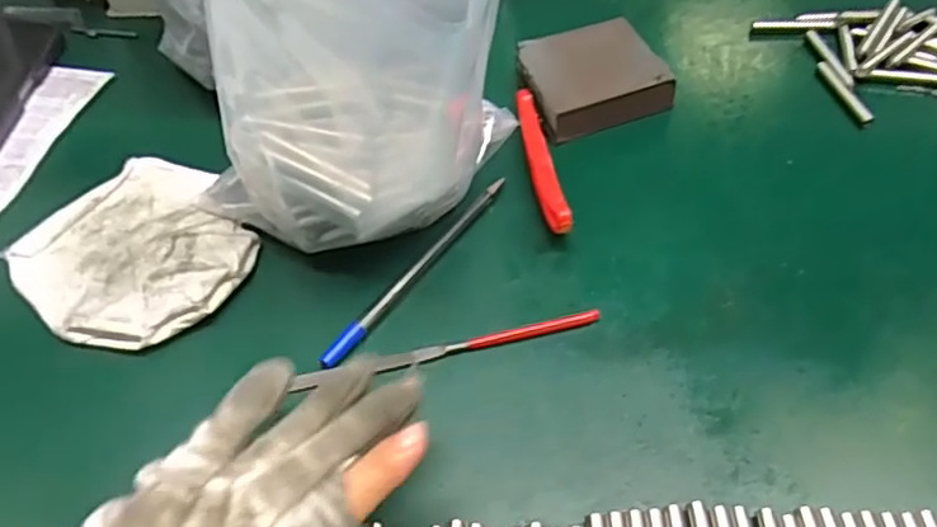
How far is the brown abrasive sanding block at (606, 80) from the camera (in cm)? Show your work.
Edge pixels: (537, 105), (667, 64)
Real size parallel to the image plane ≈ 8.3 cm
Apparent size = sqrt((667 - 537)^2 + (105 - 64)^2) = 136 px
Focal length ≈ 730 px
Depth = focal length * real size / apparent size = 730 * 8.3 / 136 = 44.6 cm
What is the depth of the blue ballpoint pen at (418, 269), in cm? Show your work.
Edge pixels: (505, 180), (321, 367)
Real size parallel to the image plane ≈ 13.4 cm
Apparent size = sqrt((505 - 321)^2 + (367 - 180)^2) = 262 px
Depth = focal length * real size / apparent size = 730 * 13.4 / 262 = 37.3 cm
